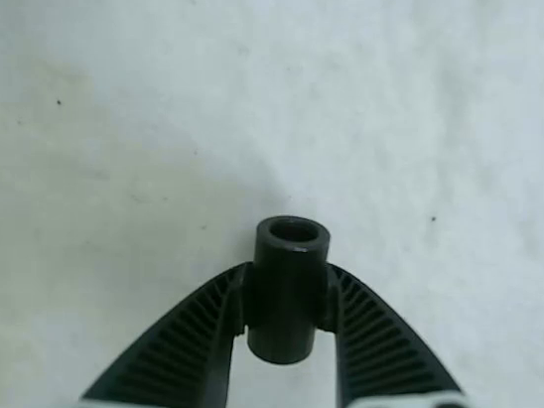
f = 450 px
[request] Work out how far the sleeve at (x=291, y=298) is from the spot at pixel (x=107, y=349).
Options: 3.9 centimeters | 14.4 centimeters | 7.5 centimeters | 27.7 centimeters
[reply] 7.5 centimeters
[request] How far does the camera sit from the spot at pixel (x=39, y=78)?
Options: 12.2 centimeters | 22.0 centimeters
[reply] 12.2 centimeters
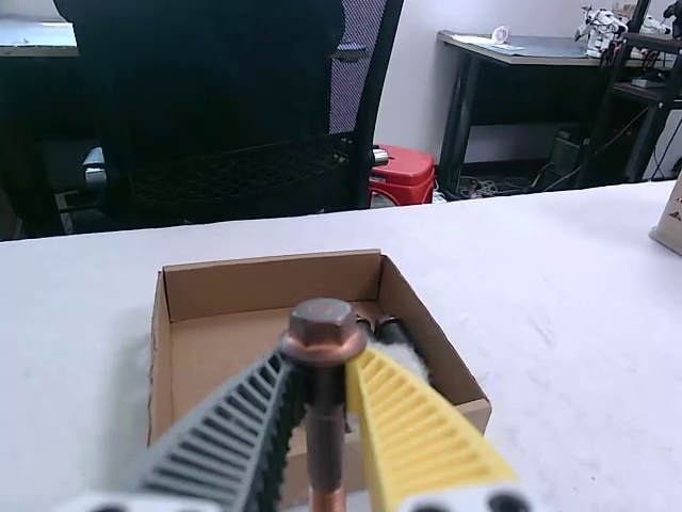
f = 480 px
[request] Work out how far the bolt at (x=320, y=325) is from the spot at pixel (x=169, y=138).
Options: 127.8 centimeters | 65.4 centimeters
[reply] 65.4 centimeters
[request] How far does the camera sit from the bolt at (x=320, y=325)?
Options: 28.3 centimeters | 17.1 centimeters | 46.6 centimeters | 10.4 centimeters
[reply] 10.4 centimeters
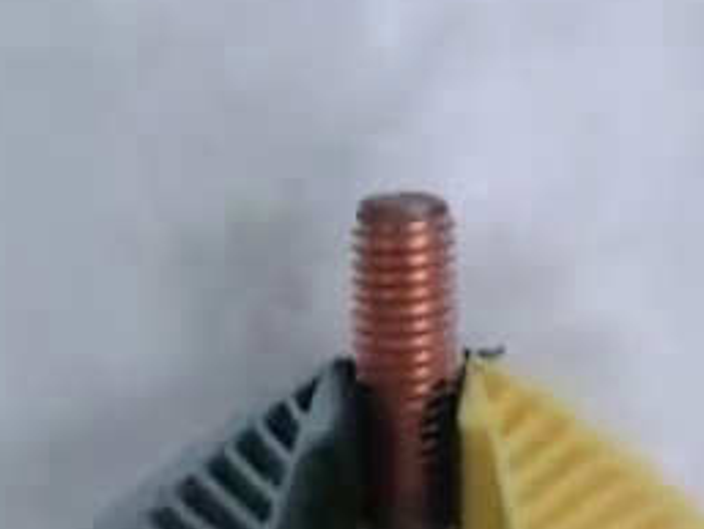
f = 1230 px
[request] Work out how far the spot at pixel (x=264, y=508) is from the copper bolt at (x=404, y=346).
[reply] 2.0 centimeters
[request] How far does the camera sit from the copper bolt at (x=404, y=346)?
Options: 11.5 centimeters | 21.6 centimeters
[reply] 11.5 centimeters
